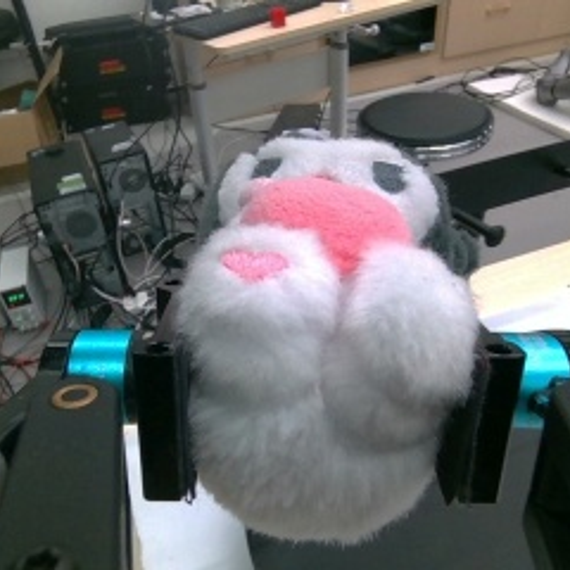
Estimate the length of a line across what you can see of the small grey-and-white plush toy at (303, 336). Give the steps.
Actual size: about 4.4 cm
Endpoints: (176, 336), (476, 336)
Apparent size = 476 - 176 = 300 px
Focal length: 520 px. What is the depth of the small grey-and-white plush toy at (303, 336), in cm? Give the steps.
Distance from the camera = focal length * actual size / apparent size = 520 * 4.4 / 300 = 7.6 cm
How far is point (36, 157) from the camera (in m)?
1.53
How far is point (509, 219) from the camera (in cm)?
169.6
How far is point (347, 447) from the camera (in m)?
0.07
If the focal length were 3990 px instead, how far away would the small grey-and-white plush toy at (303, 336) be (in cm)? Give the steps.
Distance from the camera = focal length * actual size / apparent size = 3990 * 4.4 / 300 = 58.5 cm
